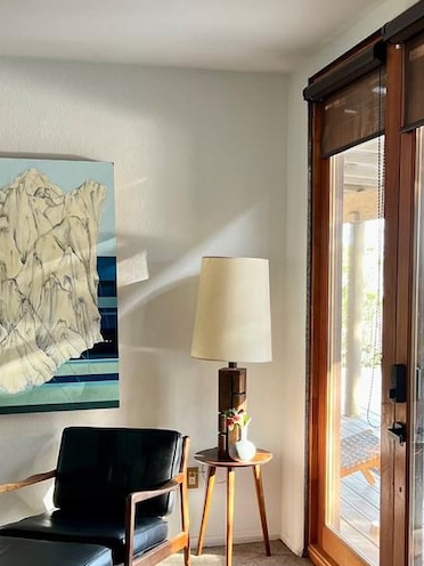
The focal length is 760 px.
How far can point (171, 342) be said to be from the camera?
4.03 meters

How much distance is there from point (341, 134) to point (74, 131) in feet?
4.45

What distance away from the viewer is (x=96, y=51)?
3.75 m

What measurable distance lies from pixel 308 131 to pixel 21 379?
1.88 meters

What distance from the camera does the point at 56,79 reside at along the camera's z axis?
3918 millimetres

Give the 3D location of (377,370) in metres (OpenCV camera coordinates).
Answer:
(0.69, 0.36, 3.14)

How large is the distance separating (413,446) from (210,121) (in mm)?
2082

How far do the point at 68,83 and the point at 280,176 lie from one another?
3.88 feet

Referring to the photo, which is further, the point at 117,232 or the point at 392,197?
the point at 117,232

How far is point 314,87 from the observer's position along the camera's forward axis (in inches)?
143

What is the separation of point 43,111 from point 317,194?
55.8 inches

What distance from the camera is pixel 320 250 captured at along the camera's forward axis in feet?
12.3

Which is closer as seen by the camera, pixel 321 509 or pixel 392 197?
pixel 392 197

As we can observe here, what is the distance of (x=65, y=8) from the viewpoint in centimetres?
312

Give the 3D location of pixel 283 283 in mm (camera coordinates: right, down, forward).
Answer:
(388, 5, 4155)

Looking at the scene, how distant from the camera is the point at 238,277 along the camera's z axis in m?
3.65

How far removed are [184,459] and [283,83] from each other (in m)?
2.04

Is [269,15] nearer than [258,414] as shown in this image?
Yes

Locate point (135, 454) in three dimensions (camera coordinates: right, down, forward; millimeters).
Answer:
(-362, 809, 3571)

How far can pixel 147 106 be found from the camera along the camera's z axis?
401 centimetres

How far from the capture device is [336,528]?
356 centimetres
